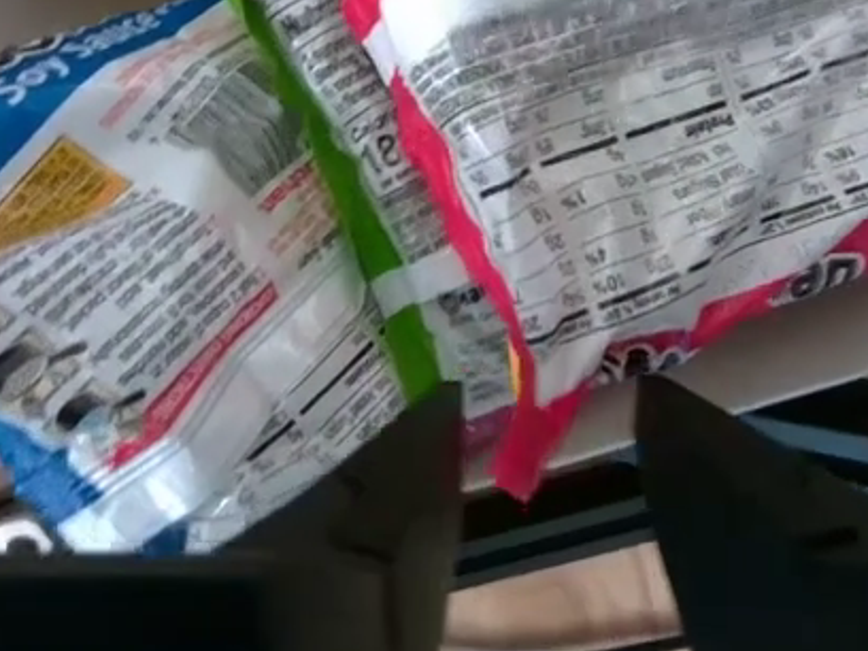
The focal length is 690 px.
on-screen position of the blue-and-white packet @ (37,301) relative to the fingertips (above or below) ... above
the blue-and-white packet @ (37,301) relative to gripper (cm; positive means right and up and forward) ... [-7.7, +1.8, -0.2]
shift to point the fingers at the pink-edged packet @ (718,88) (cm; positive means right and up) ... [+2.9, +4.7]
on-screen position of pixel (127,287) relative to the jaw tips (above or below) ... above
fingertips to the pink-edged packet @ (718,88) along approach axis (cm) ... 2.4
